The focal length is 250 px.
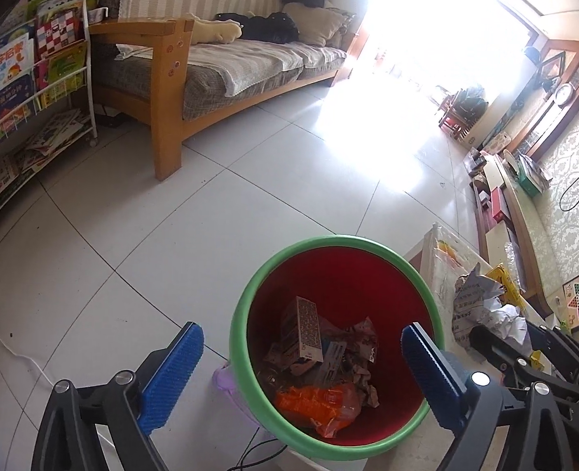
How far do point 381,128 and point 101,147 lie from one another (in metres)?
1.88

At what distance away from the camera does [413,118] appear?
2374 mm

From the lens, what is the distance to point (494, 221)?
1208 millimetres

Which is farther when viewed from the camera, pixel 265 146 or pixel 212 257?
pixel 265 146

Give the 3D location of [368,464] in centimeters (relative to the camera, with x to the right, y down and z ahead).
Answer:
(9.2, 27.2, 20.0)

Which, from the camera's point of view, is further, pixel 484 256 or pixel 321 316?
pixel 484 256

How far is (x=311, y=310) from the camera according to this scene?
0.37 m

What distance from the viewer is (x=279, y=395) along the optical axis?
0.26 m

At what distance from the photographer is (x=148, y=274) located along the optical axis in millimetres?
658

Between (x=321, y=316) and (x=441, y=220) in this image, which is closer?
(x=321, y=316)

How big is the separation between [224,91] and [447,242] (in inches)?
33.47

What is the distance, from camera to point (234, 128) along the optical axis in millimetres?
1192

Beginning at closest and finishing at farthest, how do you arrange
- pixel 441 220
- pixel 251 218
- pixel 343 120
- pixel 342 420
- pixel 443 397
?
pixel 443 397
pixel 342 420
pixel 251 218
pixel 441 220
pixel 343 120

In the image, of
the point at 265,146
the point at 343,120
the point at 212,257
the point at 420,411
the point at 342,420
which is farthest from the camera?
the point at 343,120

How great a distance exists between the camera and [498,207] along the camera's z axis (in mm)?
1163

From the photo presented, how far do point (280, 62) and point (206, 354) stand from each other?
1.21 m

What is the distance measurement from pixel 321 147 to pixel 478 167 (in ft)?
5.44

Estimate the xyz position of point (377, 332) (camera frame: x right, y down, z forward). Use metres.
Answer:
(0.132, 0.146, 0.346)

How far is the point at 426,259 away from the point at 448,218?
1203 mm

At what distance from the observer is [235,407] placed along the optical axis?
523 millimetres

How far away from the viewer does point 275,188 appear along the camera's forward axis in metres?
1.01

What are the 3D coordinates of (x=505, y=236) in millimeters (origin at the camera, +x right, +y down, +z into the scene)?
(1178, -23, 1021)

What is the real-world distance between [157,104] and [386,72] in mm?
4610
